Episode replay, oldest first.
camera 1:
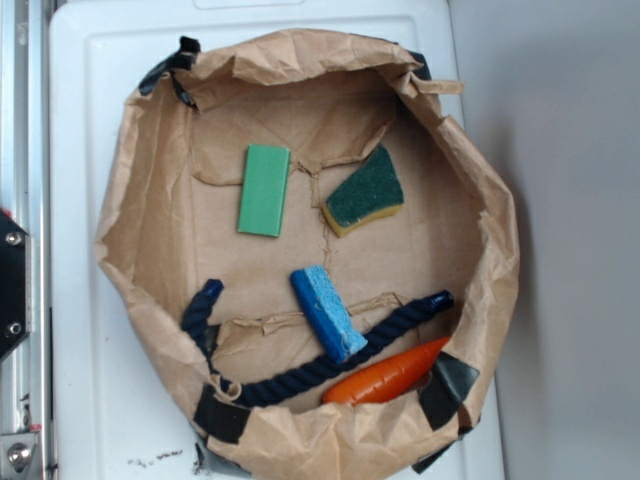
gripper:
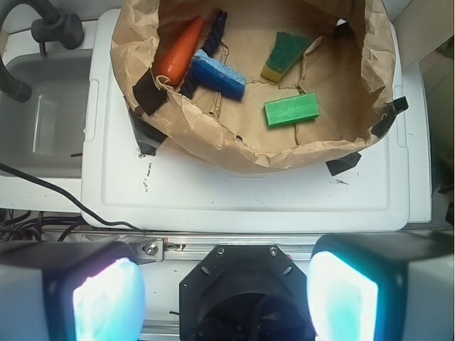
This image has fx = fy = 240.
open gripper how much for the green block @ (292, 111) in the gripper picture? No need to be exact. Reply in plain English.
Width-wise, the green block @ (292, 111) in the gripper picture comes in at 3 cm.

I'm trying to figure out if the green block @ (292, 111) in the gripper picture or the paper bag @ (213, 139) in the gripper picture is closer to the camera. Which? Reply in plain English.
Between the paper bag @ (213, 139) in the gripper picture and the green block @ (292, 111) in the gripper picture, the nearer to the camera turns out to be the paper bag.

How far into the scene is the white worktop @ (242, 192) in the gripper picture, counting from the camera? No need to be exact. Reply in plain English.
The camera is separated from the white worktop @ (242, 192) in the gripper picture by 28 cm.

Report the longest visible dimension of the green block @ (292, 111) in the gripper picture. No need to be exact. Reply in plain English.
Taking its longest dimension, the green block @ (292, 111) in the gripper picture measures about 6 cm.

